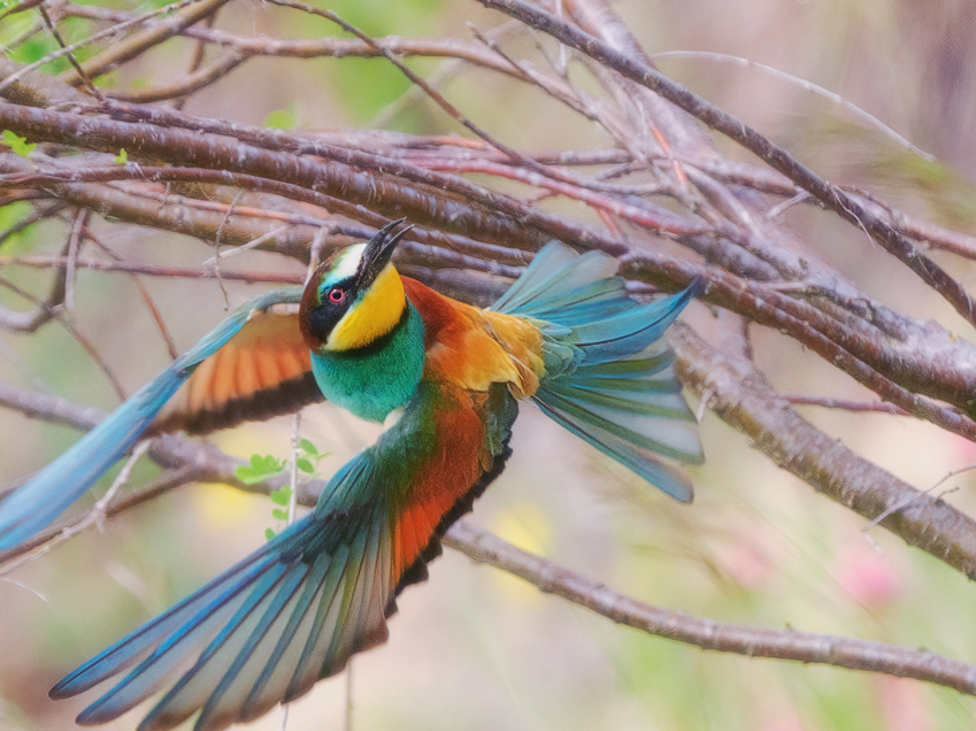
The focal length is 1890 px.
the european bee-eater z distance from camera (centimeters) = 50.6
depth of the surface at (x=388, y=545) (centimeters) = 50.3
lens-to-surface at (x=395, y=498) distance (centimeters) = 50.9
